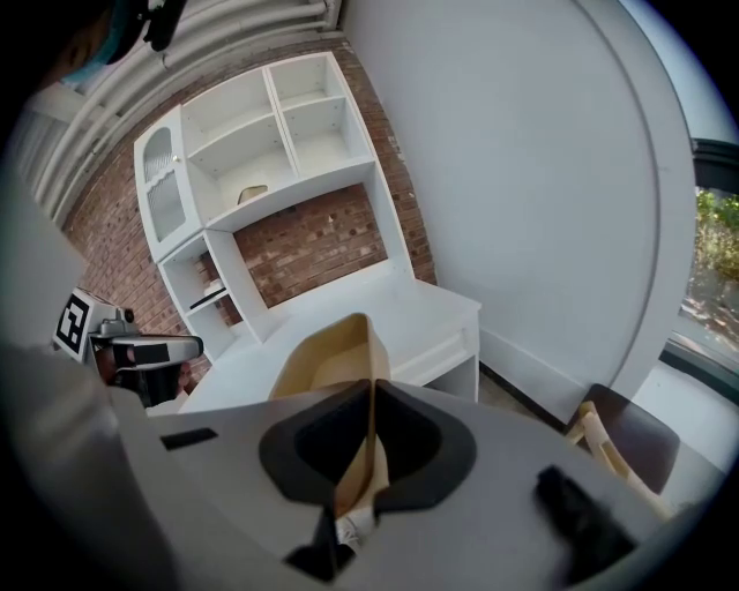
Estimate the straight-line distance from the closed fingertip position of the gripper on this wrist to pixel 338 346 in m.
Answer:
0.094

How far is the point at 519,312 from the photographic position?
0.613m

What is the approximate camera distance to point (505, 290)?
65.6cm

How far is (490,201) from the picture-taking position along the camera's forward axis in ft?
1.820

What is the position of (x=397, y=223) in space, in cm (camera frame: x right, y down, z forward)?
(10.3, -28.3, 67.3)

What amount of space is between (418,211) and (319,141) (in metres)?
0.694

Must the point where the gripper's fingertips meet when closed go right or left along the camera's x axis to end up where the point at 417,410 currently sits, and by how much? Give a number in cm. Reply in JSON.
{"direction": "right", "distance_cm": 2.7}

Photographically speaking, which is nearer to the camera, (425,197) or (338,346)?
(338,346)

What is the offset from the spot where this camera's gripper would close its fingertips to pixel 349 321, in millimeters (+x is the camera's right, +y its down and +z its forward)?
(-17, -23, 76)

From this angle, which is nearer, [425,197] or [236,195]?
[236,195]

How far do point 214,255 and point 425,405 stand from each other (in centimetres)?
78.5

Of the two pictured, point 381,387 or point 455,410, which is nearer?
point 455,410

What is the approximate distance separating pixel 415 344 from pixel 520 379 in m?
0.766

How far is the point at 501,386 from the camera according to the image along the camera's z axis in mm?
807

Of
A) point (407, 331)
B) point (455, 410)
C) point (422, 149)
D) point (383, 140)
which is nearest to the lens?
point (455, 410)

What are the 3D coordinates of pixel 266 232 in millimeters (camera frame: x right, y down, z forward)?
(-566, -324, 820)

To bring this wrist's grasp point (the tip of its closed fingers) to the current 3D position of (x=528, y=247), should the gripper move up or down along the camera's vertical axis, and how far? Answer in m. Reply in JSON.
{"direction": "up", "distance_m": 0.215}

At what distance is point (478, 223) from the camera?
65.7 cm

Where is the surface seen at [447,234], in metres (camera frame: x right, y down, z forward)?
(0.413, -0.321, 0.890)

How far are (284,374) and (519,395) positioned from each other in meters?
1.109

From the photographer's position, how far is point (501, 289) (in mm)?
672

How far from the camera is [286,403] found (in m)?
0.066

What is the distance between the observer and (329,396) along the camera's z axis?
0.079 metres

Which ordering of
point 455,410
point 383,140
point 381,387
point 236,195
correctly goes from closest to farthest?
point 455,410 → point 381,387 → point 236,195 → point 383,140

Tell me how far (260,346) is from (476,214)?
106.2 centimetres

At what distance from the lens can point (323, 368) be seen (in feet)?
0.633

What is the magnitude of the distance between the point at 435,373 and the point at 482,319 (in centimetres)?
61.2
